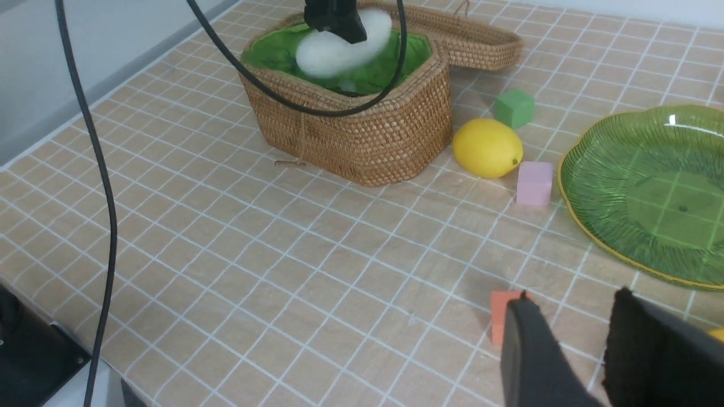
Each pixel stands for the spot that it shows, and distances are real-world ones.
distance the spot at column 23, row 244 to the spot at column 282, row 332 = 41.9 centimetres
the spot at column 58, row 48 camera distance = 96.3 centimetres
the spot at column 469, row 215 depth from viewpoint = 58.0 centimetres
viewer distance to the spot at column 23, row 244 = 68.7 centimetres
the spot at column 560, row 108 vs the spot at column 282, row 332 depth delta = 15.7 centimetres
